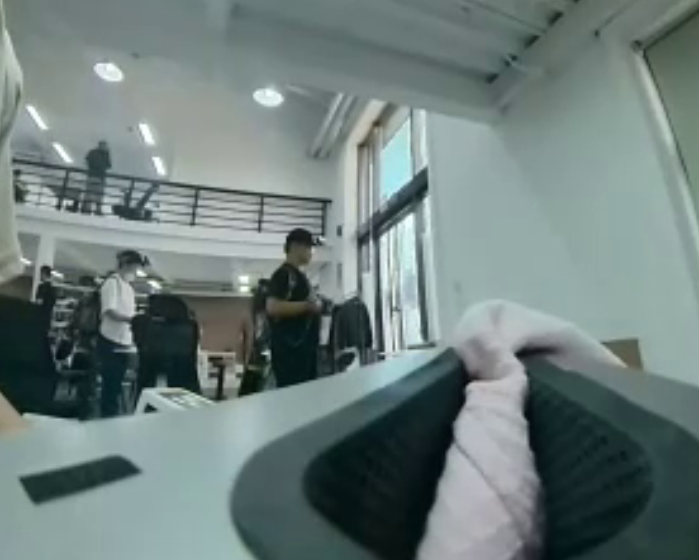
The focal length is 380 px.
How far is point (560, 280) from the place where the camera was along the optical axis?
2074mm

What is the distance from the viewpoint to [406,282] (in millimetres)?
5014

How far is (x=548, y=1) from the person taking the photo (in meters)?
1.609

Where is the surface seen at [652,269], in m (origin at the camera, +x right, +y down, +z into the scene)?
(1.372, 0.039, 1.441)

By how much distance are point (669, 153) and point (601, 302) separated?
2.891ft

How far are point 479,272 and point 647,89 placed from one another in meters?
1.851

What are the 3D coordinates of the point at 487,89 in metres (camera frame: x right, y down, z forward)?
(0.989, -1.415, 2.508)

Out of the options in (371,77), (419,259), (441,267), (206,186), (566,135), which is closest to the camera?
(566,135)

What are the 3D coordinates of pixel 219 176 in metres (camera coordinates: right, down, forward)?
(-2.134, -1.545, 6.223)

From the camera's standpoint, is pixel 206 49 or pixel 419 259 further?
pixel 419 259

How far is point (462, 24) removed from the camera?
192.9 centimetres

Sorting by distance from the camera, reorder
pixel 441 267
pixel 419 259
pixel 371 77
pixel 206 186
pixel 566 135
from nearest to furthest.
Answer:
pixel 566 135, pixel 371 77, pixel 441 267, pixel 419 259, pixel 206 186

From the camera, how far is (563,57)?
1804mm

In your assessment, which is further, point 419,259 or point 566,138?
point 419,259

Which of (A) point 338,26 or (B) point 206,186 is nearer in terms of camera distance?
(A) point 338,26

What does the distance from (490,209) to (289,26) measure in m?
1.927

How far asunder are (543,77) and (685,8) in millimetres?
1042

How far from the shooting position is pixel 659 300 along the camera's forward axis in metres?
1.415

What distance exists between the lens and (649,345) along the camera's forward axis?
1.495 metres

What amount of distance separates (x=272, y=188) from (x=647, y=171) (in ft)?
18.669

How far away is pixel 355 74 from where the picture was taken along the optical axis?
2.257 meters

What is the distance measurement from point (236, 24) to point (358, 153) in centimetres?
420.8

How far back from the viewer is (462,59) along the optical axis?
2288 mm
